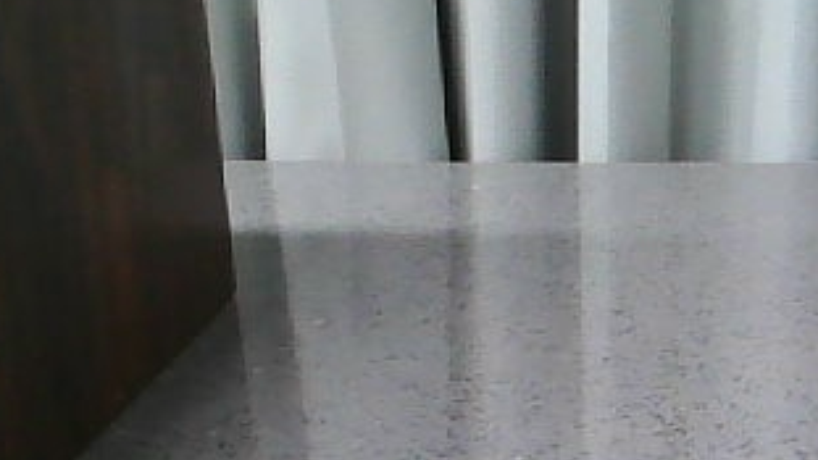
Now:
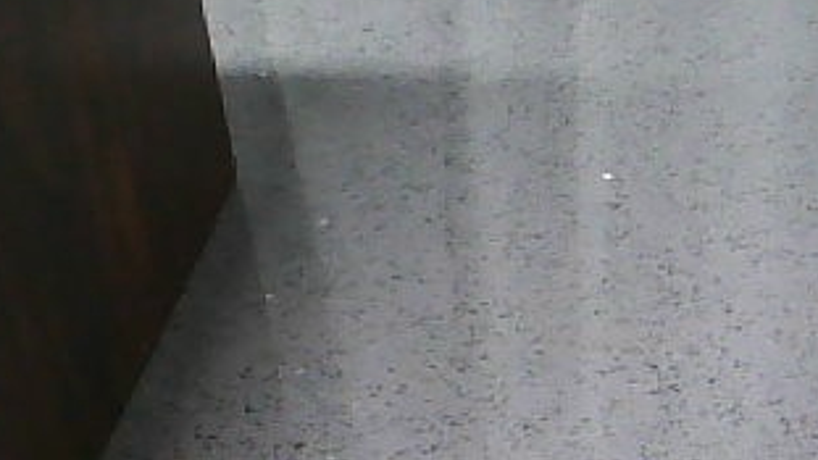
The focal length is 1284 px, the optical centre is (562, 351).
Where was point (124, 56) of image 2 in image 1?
[134, 93]
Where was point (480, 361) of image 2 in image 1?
[473, 412]
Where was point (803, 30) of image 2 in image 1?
[803, 208]
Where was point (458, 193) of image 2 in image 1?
[458, 304]
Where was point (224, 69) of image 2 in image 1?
[236, 229]
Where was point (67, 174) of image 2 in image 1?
[60, 158]
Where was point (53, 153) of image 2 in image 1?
[49, 129]
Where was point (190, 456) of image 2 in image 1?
out of view
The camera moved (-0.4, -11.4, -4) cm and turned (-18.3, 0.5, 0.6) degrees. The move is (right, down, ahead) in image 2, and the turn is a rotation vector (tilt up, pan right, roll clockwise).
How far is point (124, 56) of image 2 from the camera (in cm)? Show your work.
Match in image 1: (134, 93)
Lens distortion: small
Without the rotation = (134, 93) rotated by (18.3, -0.5, -0.6) degrees = (60, -376)
Shift in y = -376 - 56 = -432 px
Pixels from centre = -376 - 351 = -727 px
Depth = (focal length * move down - pixels from centre * move ahead) / shift = (1284 * (-11.4) - (-727) * (-4)) / (-432) = (-14637.6 - 2908) / (-432) = -17545.6 / (-432) = 40.6 cm
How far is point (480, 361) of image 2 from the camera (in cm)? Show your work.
Match in image 1: (473, 412)
Lens distortion: small
Without the rotation = (473, 412) rotated by (18.3, -0.5, -0.6) degrees = (457, -6)
Shift in y = -6 - 361 = -367 px
Pixels from centre = -6 - 351 = -357 px
Depth = (focal length * move down - pixels from centre * move ahead) / shift = (1284 * (-11.4) - (-357) * (-4)) / (-367) = (-14637.6 - 1428) / (-367) = -16065.6 / (-367) = 43.8 cm
